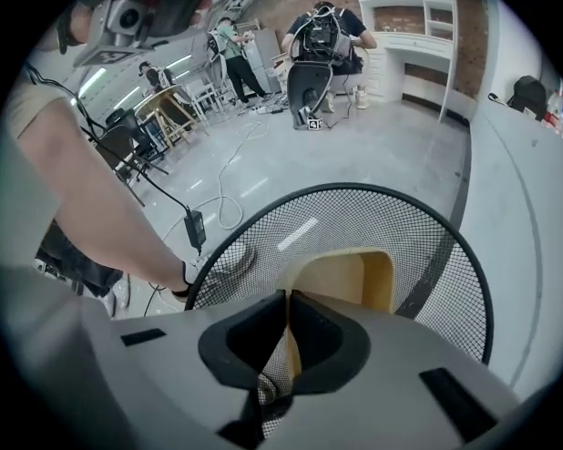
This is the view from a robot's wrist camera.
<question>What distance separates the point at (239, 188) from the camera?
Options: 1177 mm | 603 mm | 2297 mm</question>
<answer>603 mm</answer>
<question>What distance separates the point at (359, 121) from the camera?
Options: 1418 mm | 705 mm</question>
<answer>705 mm</answer>
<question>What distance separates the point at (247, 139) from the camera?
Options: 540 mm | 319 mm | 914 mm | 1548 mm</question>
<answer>914 mm</answer>
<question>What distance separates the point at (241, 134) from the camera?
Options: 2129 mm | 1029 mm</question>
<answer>1029 mm</answer>
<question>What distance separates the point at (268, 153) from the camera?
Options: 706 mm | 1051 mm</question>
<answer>706 mm</answer>
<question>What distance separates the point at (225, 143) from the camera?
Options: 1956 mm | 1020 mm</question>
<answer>1020 mm</answer>
